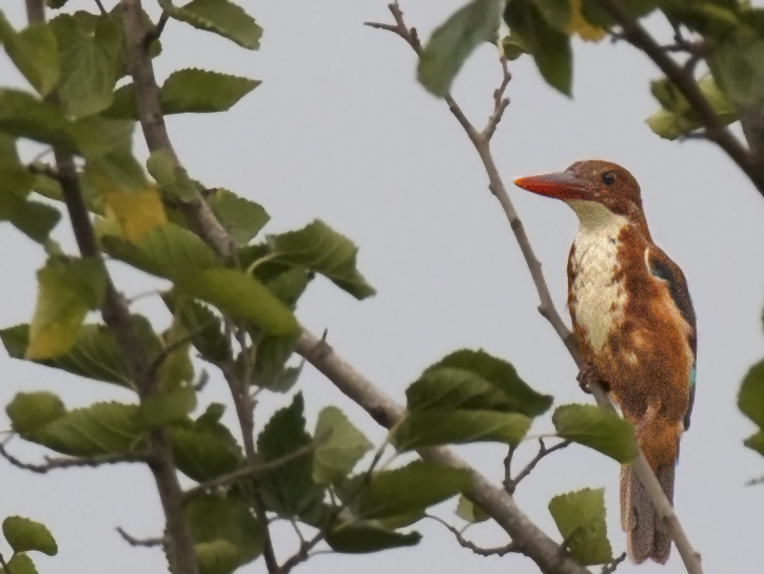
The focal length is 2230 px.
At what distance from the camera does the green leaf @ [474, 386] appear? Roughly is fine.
The z-distance from the camera to the green leaf @ [474, 386] is 1.4 meters.
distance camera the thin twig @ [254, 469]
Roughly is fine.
Seen from the camera, the thin twig @ [254, 469] lies at a depth of 1.3 meters.
